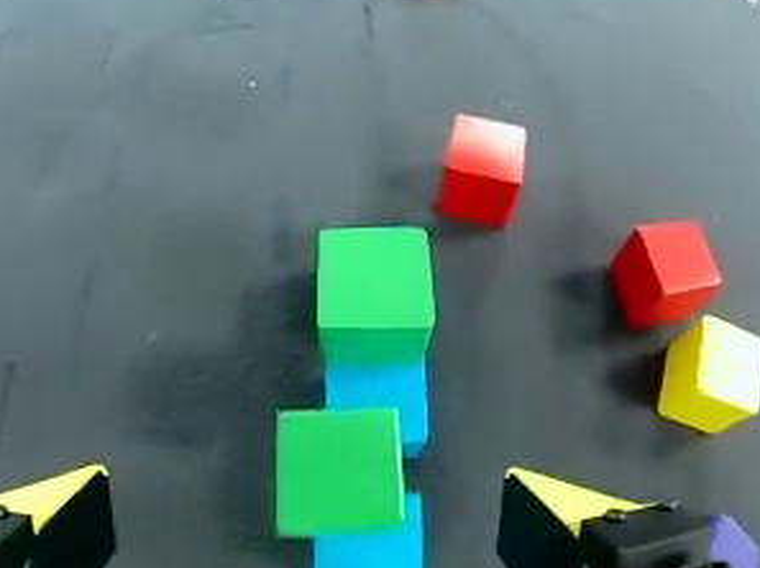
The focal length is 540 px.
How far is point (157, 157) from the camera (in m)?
0.252
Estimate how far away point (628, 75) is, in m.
0.253
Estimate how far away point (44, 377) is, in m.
0.203
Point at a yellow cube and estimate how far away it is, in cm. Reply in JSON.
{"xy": [715, 364], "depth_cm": 14.5}
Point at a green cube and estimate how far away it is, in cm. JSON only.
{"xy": [339, 461], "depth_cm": 12.2}
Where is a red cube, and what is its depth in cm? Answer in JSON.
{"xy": [487, 152], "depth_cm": 19.6}
